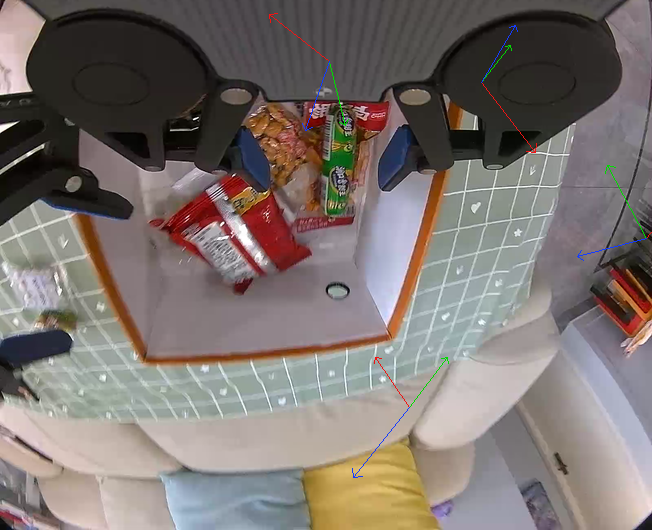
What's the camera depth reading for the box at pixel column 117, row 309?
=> 0.170 m.
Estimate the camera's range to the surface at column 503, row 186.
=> 0.324 m.
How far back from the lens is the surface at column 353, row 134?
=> 0.208 m.
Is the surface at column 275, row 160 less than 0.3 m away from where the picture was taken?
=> Yep.
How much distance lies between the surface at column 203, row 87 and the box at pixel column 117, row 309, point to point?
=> 0.179 m.
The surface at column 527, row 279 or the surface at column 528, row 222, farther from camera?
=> The surface at column 527, row 279.
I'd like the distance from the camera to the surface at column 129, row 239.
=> 0.202 m.
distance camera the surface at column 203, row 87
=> 0.054 m.
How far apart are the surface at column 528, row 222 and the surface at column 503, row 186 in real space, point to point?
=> 0.100 m.
